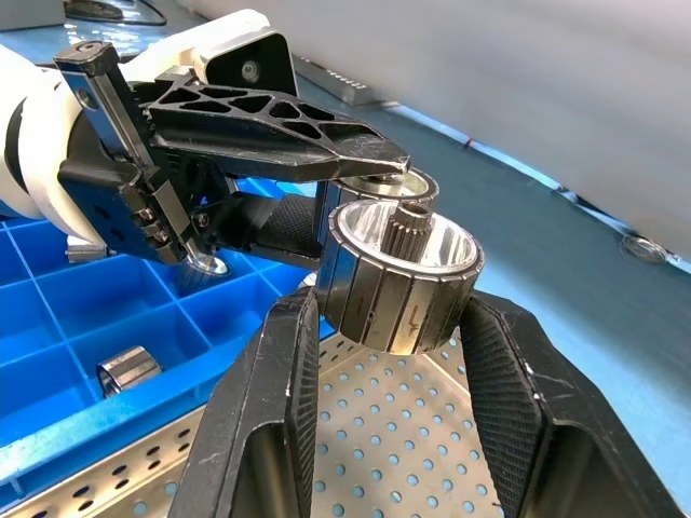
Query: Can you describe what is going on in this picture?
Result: Black gripper fingers reach in from the bottom of the view around a shiny metal cylinder with a toothed shaft in its middle, while a white and black robot arm with its own gripper is just behind it. Below are a blue divided tray with metal parts in it and a metal surface full of small holes. A blue-green surface and a plain grey area fill the background.
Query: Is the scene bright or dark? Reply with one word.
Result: Bright.
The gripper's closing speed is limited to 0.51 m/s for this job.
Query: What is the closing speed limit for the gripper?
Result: The closing speed limit is 0.51 m/s.
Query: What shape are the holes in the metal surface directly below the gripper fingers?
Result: The holes are round.
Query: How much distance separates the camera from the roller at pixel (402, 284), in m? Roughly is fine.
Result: 0.08m
